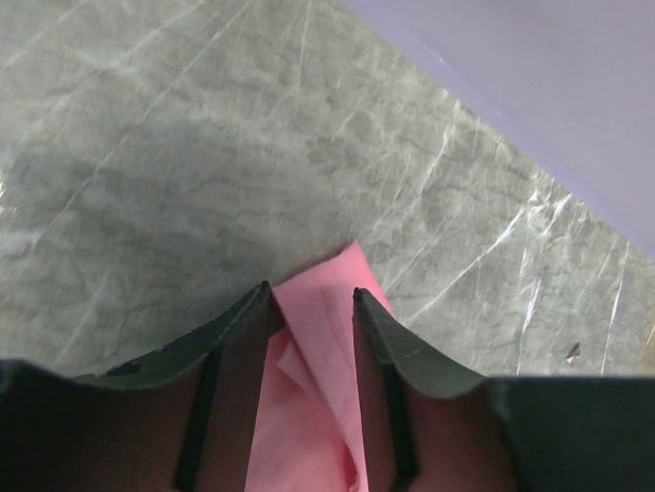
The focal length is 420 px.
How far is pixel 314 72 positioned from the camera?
156 mm

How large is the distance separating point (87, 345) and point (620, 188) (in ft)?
0.909

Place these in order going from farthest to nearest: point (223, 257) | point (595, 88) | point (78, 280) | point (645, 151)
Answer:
point (645, 151)
point (595, 88)
point (223, 257)
point (78, 280)

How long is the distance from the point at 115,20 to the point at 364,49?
3.57 inches

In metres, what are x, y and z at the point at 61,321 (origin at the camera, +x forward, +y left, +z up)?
(0.122, 0.079, -0.022)

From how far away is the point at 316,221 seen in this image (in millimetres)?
163

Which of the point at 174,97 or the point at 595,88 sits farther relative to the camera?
the point at 595,88

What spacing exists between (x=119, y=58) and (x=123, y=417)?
11.3 cm

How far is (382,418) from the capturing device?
0.071 metres

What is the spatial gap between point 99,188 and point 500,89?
174 mm

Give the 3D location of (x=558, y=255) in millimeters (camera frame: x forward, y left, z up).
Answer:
(251, -140, -6)

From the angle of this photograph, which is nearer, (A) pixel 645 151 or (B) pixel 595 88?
(B) pixel 595 88

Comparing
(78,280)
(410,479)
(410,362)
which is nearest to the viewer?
(410,479)

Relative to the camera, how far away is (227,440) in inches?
3.50

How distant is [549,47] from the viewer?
15.7cm

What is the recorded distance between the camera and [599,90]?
0.170 meters

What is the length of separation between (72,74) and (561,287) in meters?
0.267

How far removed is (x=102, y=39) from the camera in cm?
12.0

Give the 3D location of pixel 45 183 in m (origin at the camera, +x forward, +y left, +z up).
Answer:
(0.117, 0.080, 0.018)

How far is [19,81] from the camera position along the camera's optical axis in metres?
0.111

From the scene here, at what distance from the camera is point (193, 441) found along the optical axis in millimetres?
67

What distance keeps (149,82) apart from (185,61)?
0.045 feet
